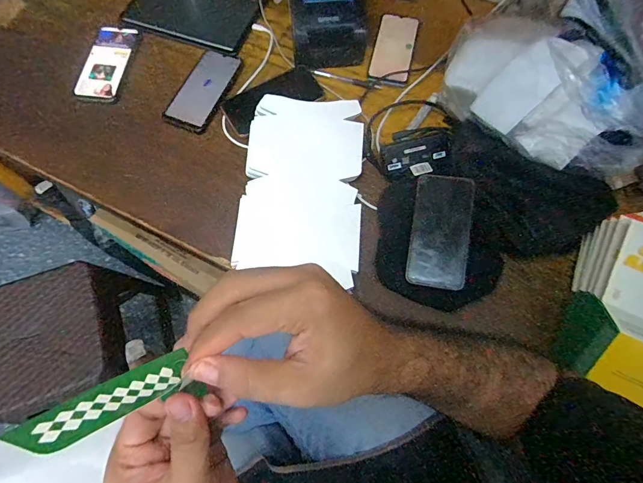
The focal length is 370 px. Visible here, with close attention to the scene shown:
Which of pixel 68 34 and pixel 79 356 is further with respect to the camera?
pixel 79 356

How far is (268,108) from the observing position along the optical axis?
2.008ft

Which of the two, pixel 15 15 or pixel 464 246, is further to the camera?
pixel 15 15

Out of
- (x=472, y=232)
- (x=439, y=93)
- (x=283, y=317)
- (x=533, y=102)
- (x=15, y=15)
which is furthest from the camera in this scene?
(x=15, y=15)

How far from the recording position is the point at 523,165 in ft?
1.751

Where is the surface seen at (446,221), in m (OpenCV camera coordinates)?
(0.175, -0.027, 0.529)

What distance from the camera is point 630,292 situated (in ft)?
1.447

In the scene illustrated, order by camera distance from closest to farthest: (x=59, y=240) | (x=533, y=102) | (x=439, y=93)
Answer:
(x=533, y=102) → (x=439, y=93) → (x=59, y=240)

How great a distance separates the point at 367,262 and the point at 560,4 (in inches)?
18.06

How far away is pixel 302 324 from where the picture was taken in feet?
0.738

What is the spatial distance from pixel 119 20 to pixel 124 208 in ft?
1.267

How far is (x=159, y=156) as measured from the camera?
2.026ft

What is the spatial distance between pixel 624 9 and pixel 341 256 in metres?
0.482

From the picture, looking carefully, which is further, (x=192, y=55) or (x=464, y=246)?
(x=192, y=55)

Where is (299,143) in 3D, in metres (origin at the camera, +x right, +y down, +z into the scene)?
(-0.036, -0.157, 0.598)

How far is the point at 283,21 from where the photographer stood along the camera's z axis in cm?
69.9

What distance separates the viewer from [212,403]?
240mm

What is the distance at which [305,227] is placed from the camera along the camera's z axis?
0.559 m

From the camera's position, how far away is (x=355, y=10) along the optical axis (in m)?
0.628

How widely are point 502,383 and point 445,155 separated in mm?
337

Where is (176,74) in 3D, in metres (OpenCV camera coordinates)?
(-0.259, -0.298, 0.663)

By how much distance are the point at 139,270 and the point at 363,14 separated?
1038mm

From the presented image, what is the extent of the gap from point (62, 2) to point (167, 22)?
20.5 cm
